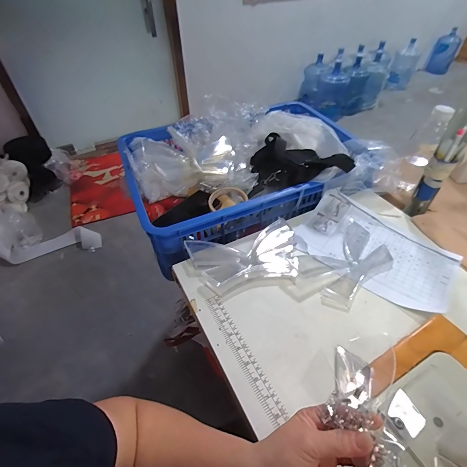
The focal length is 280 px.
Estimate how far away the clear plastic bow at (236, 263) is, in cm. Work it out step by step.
Opposite edges: (193, 266), (294, 243)
True size ≈ 20.2 cm
Size in the image = √((294 − 193)² + (266 − 243)²) = 104 px
Distance = focal length × true size / size in the image = 280 × 20.2 / 104 = 54.4 cm
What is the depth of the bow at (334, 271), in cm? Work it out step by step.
Opposite edges: (299, 263), (393, 263)
True size ≈ 17.8 cm
Size in the image = 393 − 299 = 94 px
Distance = focal length × true size / size in the image = 280 × 17.8 / 94 = 53.0 cm
